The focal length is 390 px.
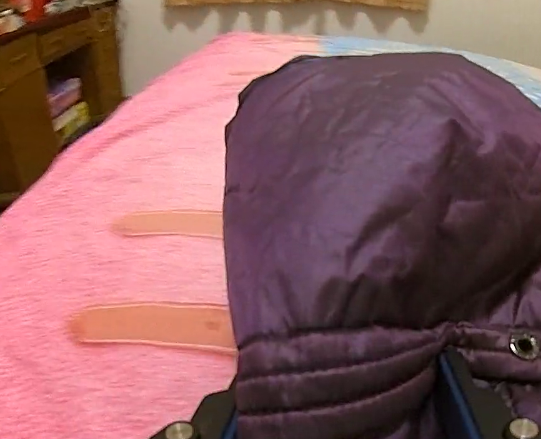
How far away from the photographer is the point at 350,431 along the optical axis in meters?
0.079

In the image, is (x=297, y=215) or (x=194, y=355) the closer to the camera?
(x=297, y=215)

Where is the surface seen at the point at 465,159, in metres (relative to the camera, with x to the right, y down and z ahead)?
(0.061, -0.020, 0.109)

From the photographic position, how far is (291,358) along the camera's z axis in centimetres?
8.3

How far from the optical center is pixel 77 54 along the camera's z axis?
1.621 meters

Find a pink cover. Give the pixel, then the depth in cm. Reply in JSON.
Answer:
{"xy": [50, 303], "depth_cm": 23.2}

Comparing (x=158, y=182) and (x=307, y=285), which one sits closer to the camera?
(x=307, y=285)

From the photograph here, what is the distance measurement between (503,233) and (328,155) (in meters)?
0.063

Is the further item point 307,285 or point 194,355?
point 194,355

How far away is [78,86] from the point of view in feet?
5.435

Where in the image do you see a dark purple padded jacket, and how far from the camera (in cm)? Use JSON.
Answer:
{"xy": [393, 209], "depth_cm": 9.8}

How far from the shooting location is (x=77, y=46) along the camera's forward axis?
1523 millimetres

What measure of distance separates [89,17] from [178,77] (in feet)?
4.369

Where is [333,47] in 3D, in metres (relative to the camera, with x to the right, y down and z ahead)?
(0.153, -0.479, 0.971)

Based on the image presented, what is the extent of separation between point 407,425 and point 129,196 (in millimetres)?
325

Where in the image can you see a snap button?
(525, 346)

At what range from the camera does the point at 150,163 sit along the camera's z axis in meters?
0.402

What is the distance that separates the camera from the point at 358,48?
3.262 feet

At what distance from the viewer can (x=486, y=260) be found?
0.347ft

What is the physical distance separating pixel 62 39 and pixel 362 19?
1.488m
